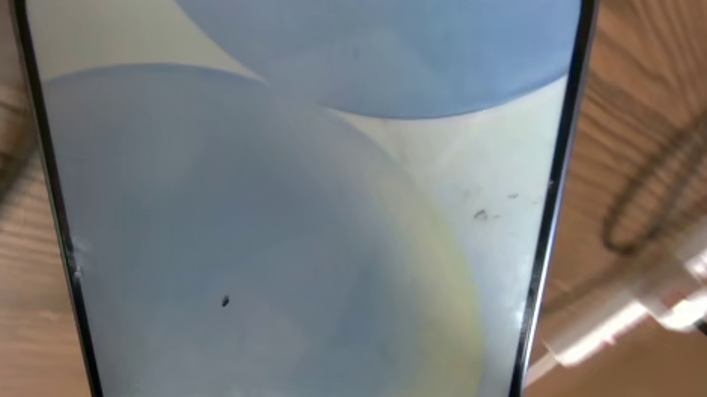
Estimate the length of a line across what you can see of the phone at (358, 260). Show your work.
Physical size ≈ 7.7 cm
Edges: (65, 260), (546, 260)
Size in the image = 546 - 65 = 481 px
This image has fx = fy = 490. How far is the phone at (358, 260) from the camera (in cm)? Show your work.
Depth = focal length × physical size / size in the image = 490 × 7.7 / 481 = 7.8 cm
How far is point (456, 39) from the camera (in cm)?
6.6
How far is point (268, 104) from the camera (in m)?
0.071
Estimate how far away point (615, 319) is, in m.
0.486
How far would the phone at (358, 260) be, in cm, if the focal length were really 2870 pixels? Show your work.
Depth = focal length × physical size / size in the image = 2870 × 7.7 / 481 = 45.9 cm
